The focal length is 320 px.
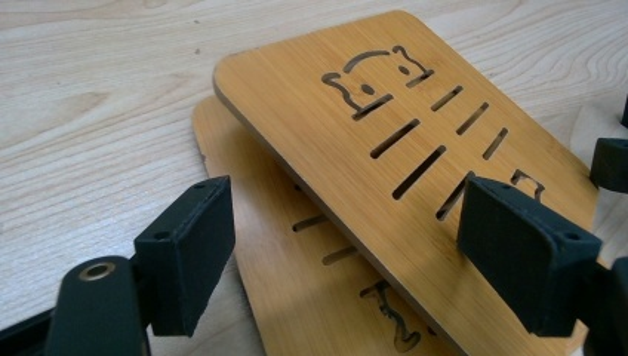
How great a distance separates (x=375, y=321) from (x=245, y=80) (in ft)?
0.306

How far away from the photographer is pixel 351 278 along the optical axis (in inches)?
4.42

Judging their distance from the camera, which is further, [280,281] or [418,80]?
[418,80]

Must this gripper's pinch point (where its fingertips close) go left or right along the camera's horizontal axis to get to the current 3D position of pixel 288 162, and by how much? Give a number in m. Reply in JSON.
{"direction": "left", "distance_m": 0.018}

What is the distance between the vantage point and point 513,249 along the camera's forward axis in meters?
0.072

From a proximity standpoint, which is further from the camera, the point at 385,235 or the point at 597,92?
the point at 597,92

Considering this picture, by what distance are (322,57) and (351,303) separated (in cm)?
9.5

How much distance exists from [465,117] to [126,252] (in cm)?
14.4

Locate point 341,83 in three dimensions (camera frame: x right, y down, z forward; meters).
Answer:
(0.011, -0.037, 0.128)

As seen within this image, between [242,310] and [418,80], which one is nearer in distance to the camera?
[242,310]

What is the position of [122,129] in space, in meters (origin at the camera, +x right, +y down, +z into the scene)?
(-0.078, -0.020, 0.130)

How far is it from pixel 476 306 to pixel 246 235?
74mm

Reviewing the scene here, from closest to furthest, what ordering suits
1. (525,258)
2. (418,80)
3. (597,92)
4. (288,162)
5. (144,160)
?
(525,258) → (288,162) → (144,160) → (418,80) → (597,92)

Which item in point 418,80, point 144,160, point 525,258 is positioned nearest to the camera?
point 525,258

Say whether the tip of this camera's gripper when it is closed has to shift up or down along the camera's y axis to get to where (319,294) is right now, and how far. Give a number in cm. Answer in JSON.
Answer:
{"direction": "down", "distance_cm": 3.2}

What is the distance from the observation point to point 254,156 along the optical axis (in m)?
0.127

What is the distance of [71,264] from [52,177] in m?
0.035

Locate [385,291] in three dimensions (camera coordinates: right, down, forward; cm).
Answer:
(2.6, 4.0, 11.2)

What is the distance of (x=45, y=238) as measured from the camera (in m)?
0.106

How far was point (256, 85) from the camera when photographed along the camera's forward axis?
4.42 inches

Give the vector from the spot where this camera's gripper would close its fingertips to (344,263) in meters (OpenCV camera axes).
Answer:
(0.001, 0.024, 0.002)

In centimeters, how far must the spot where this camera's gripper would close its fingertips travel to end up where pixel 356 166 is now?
1.6

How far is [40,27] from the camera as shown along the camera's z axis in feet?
0.479

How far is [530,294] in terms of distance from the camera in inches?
2.66

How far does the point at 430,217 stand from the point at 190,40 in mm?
141

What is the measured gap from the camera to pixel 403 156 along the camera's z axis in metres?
0.103

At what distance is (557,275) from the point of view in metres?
0.062
